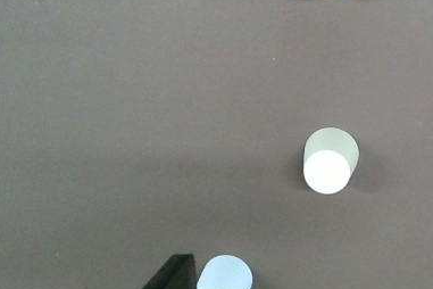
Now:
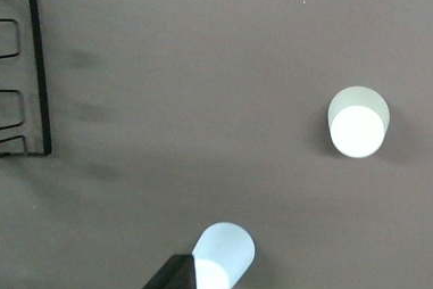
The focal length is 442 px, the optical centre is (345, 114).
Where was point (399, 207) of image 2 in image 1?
[375, 229]
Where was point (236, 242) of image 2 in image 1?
[235, 273]
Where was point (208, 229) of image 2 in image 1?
[209, 262]
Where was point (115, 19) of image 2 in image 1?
[111, 87]
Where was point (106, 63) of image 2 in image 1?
[106, 125]
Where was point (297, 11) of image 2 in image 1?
[268, 67]
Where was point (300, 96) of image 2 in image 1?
[278, 140]
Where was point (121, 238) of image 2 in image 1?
[133, 275]
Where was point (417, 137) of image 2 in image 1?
[385, 167]
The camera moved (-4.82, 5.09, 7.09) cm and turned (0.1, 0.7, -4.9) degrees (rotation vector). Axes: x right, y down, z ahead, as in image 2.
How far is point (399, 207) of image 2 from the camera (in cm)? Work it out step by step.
Same point in image 1: (375, 229)
Lens distortion: small
With the camera's turn undone = (375, 229) rotated by (-0.1, -0.7, 4.9) degrees = (360, 232)
Disparity in x = 360 - 399 = -39 px
Pixels from centre = 360 - 345 = 15 px
Depth = (focal length * move right - pixels from centre * move ahead) / disparity = (442 * (-4.82) - 15 * 7.09) / (-39) = (-2130.44 - 106.35) / (-39) = -2236.79 / (-39) = 57.4 cm
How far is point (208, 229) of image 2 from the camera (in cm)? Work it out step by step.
Same point in image 1: (209, 262)
Lens distortion: small
With the camera's turn undone = (209, 262) rotated by (-0.1, -0.7, 4.9) degrees = (191, 251)
Disparity in y = 251 - 229 = 22 px
Pixels from centre = 251 - 114 = 137 px
Depth = (focal length * move down - pixels from centre * move ahead) / disparity = (442 * 5.09 - 137 * 7.09) / 22 = (2249.78 - 971.33) / 22 = 1278.45 / 22 = 58.1 cm
